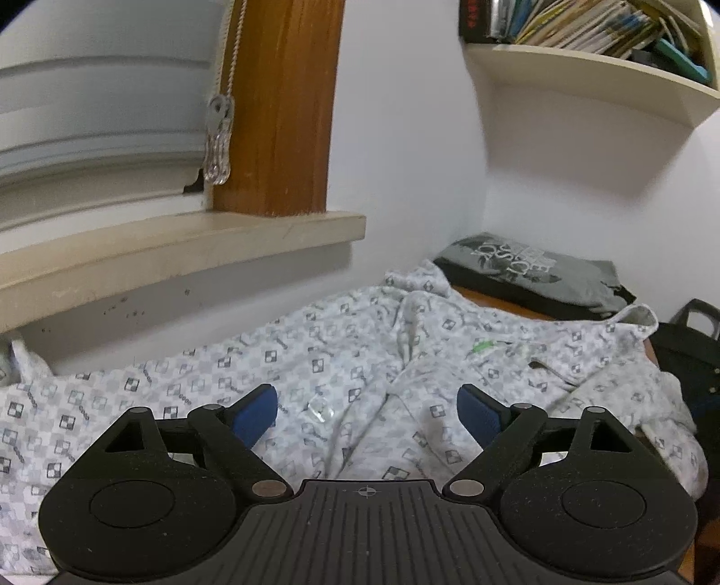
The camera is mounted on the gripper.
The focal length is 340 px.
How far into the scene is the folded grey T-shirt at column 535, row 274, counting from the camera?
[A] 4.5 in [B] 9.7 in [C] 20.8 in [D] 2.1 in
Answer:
C
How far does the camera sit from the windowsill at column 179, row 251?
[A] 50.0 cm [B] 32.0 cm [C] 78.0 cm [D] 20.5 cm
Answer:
D
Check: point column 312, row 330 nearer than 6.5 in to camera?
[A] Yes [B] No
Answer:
B
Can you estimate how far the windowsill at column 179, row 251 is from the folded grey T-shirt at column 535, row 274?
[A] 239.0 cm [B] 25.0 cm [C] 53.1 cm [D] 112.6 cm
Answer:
C
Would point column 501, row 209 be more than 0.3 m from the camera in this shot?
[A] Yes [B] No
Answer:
A
